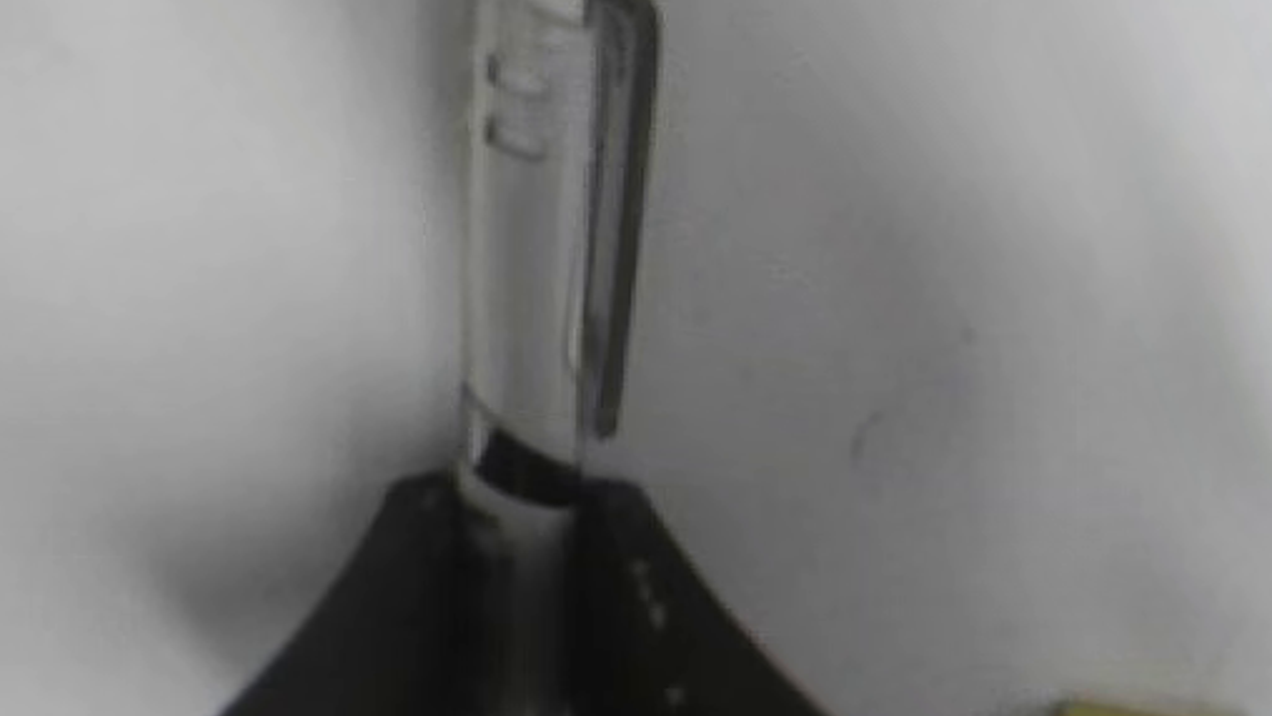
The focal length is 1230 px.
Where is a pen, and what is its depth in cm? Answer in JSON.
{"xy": [564, 56], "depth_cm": 9.6}
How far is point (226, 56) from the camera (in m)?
0.100
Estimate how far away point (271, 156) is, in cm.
10.3
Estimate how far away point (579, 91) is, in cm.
9.8
